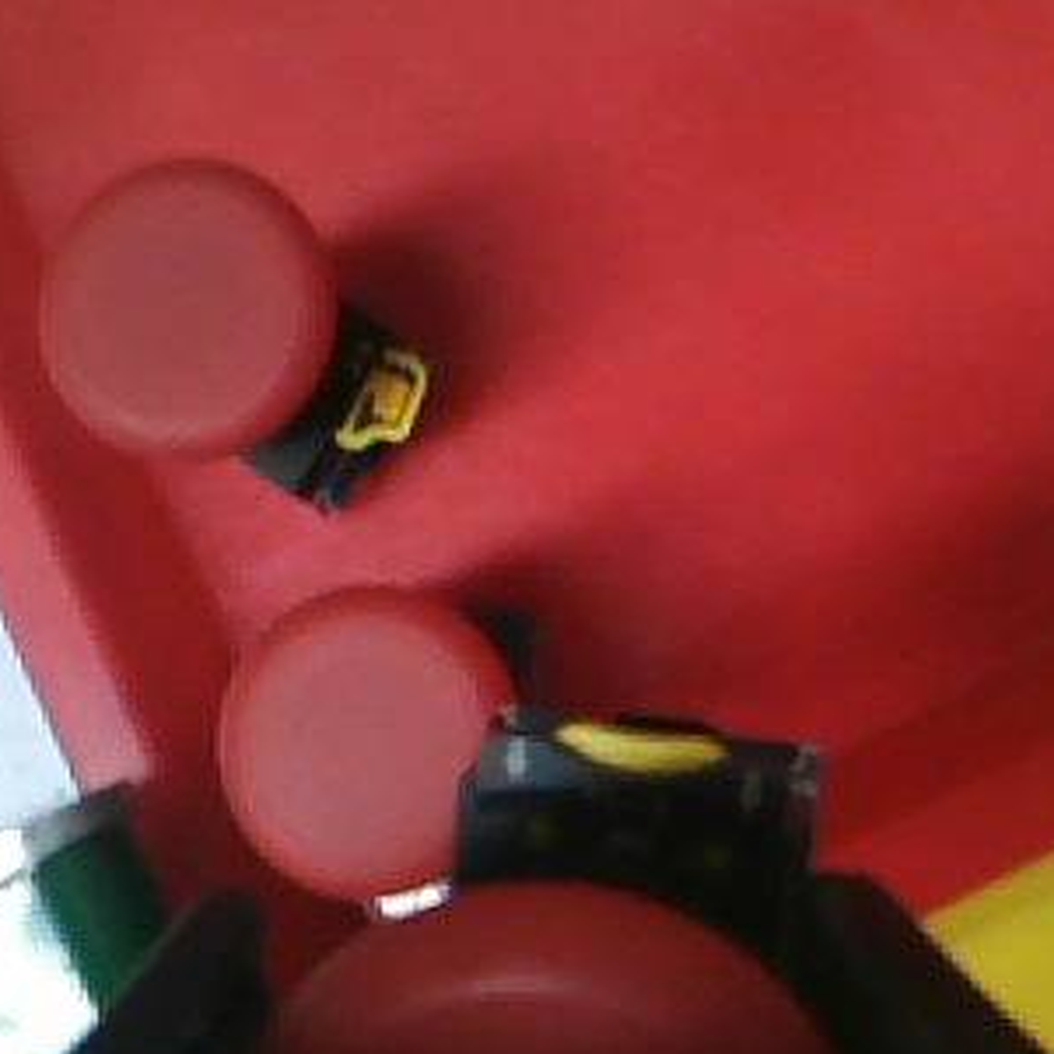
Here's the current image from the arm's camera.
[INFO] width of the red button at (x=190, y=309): 3.8 cm
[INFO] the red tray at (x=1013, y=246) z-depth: 28.7 cm
